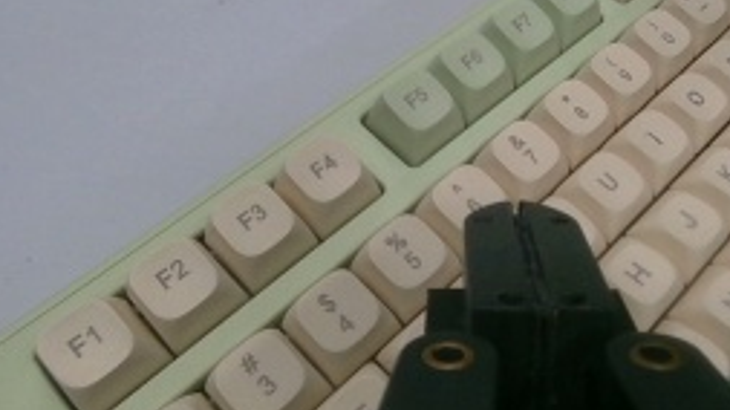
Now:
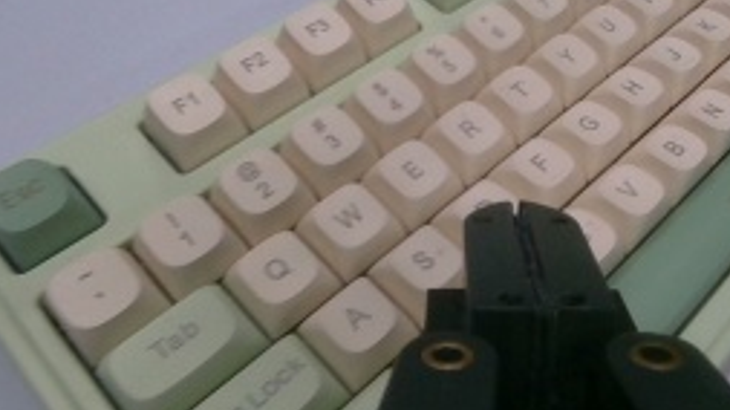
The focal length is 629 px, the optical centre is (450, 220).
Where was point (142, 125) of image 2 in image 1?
[37, 360]
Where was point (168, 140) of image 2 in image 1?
[65, 388]
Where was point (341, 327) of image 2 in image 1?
out of view
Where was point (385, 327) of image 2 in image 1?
out of view
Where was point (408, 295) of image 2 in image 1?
out of view
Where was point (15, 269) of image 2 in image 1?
out of view
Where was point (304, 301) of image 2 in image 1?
out of view
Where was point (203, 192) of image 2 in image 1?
out of view
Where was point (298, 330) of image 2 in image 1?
out of view
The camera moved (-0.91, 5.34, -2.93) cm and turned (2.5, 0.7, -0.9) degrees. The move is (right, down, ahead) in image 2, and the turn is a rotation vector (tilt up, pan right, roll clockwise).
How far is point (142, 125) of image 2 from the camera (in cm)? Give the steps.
Match in image 1: (37, 360)
Lens distortion: small
Corrected for the turn = (37, 360) rotated by (-2.5, -0.7, 0.9) degrees = (19, 384)
Shift in y = 384 - 125 = 259 px
Pixels from centre = 384 - 220 = 164 px
Depth = (focal length · move down - pixels from centre · move ahead) / shift = (629 · 5.34 - 164 · (-2.93)) / 259 = (3358.86 - (-480.52)) / 259 = 3839.38 / 259 = 14.8 cm
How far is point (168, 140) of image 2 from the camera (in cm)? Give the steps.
Match in image 1: (65, 388)
Lens distortion: small
Corrected for the turn = (65, 388) rotated by (-2.5, -0.7, 0.9) degrees = (47, 413)
Shift in y = 413 - 140 = 273 px
Pixels from centre = 413 - 220 = 193 px
Depth = (focal length · move down - pixels from centre · move ahead) / shift = (629 · 5.34 - 193 · (-2.93)) / 273 = (3358.86 - (-565.49)) / 273 = 3924.35 / 273 = 14.4 cm
